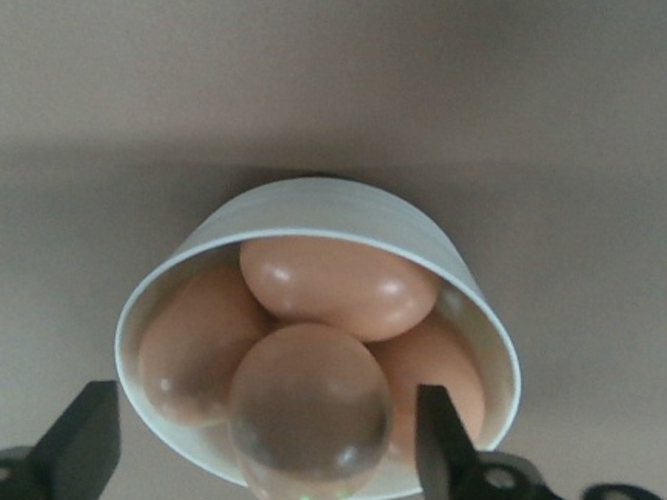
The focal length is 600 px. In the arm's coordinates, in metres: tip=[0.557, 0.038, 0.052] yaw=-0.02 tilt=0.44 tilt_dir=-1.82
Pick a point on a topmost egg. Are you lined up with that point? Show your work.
Topmost egg: at (308, 410)
Where the gripper would land: (272, 406)
Error right in the picture ≈ 0.012 m
Error up in the picture ≈ 0.019 m
Picture right, in the arm's axes = (cos(yaw), sin(yaw)) = (cos(-0.02), sin(-0.02)) = (1.000, -0.020)
Picture up, in the arm's axes = (-sin(yaw), cos(yaw)) = (0.020, 1.000)
Move = error right × picture right + error up × picture up = 0.012 × (1.000, -0.020) + 0.019 × (0.020, 1.000) = (0.012, 0.019) m
New position = tip + move = (0.557, 0.038) + (0.012, 0.019) = (0.569, 0.057) m
Distance to move = √(0.012² + 0.019²) = 0.022 m
Lined up (within 0.02 m)? 0.022 ≥ 0.02, so no
